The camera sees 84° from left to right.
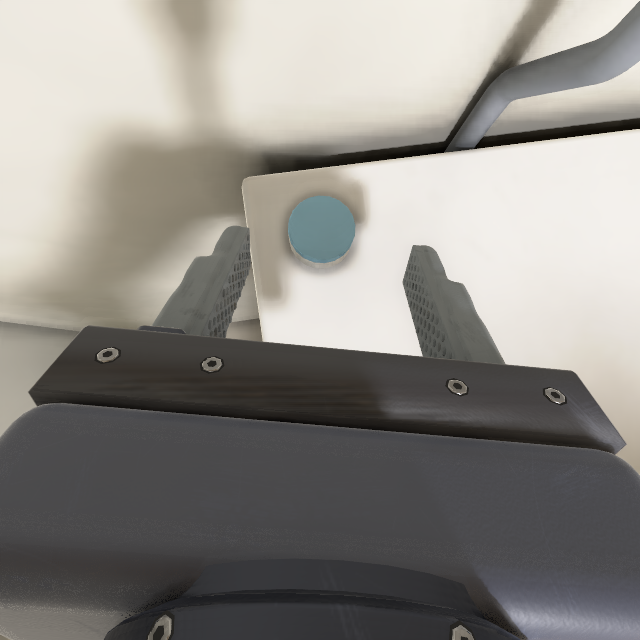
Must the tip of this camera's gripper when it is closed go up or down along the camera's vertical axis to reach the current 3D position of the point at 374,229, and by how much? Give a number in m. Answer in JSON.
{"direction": "up", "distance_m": 0.030}

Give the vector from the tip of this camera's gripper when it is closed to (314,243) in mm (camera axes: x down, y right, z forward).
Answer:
(-15, -7, 46)

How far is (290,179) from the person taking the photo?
23.2cm

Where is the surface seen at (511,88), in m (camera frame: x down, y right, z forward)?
(-0.122, 0.101, 0.187)

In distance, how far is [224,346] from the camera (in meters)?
0.08

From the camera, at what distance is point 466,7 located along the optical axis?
0.526 ft

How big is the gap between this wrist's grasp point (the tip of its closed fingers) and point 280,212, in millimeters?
84

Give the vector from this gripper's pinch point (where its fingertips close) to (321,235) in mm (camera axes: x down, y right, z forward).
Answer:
(-20, -3, 47)

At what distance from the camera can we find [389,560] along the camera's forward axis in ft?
0.15

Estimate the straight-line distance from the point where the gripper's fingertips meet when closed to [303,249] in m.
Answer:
0.05

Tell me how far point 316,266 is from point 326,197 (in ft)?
0.14

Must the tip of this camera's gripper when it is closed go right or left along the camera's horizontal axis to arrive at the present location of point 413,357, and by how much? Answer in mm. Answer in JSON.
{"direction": "right", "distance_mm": 17}

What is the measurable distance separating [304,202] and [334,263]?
0.132 ft

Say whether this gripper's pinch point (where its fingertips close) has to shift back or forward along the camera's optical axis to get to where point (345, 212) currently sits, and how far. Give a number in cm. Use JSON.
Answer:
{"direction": "forward", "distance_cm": 4.9}

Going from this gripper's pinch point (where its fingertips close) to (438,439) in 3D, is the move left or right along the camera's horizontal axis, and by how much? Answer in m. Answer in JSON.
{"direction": "right", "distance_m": 0.017}

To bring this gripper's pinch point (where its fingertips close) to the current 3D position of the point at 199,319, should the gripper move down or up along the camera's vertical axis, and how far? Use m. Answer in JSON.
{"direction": "down", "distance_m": 0.029}

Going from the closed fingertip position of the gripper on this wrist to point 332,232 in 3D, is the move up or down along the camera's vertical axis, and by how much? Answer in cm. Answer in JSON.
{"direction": "up", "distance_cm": 2.2}

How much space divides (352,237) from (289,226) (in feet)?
0.12

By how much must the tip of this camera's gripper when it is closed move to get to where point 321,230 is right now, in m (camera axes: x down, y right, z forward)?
(-0.023, -0.003, 0.047)

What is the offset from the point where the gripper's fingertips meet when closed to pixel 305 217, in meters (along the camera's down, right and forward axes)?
(-0.031, -0.013, 0.048)
